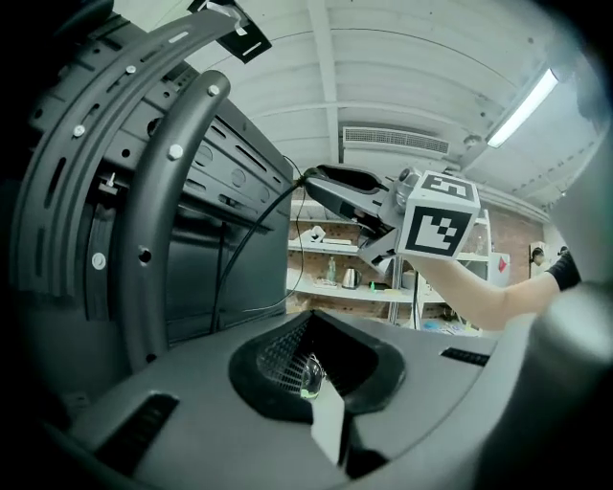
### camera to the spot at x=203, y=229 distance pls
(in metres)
0.235 m

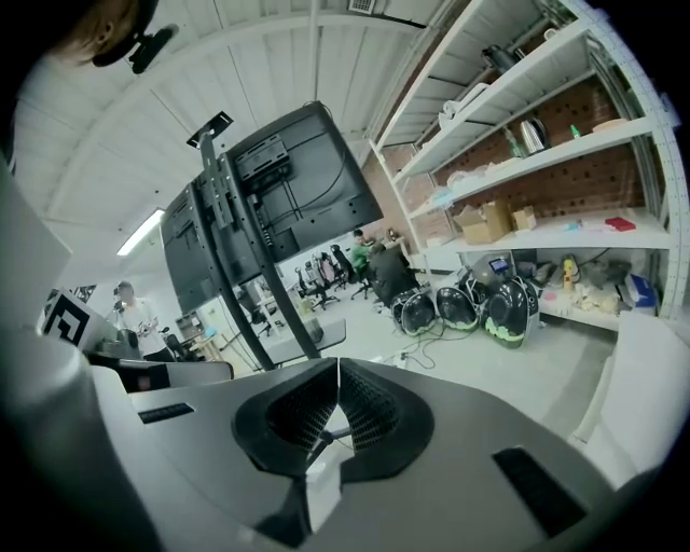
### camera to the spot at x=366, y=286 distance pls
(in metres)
3.137 m

